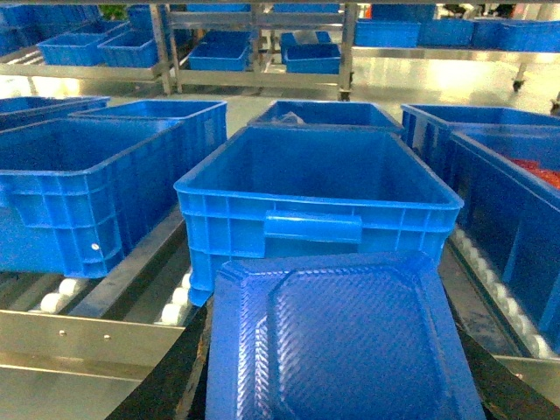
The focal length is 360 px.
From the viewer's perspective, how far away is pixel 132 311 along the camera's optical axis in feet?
1.539

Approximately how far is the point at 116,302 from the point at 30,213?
16.4cm

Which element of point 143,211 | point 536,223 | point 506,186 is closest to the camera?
point 536,223

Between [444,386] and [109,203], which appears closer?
[444,386]

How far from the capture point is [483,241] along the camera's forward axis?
1.981 feet

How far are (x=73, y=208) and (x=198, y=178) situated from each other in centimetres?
17.1

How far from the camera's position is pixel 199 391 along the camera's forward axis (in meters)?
0.062

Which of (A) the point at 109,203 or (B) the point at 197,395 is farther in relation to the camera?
(A) the point at 109,203

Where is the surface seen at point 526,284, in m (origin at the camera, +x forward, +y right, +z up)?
(0.458, 0.310, -0.086)

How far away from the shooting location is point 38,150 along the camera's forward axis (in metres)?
0.757

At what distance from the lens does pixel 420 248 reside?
38.8 cm

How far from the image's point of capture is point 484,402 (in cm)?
6.0

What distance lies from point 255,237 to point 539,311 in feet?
1.165

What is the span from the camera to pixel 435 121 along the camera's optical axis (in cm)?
82.7

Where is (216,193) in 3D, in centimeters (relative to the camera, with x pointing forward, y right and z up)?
(37.9, -7.7, 2.7)

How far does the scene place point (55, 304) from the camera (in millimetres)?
465

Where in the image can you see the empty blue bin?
(319, 187)

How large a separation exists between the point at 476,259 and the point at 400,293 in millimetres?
597
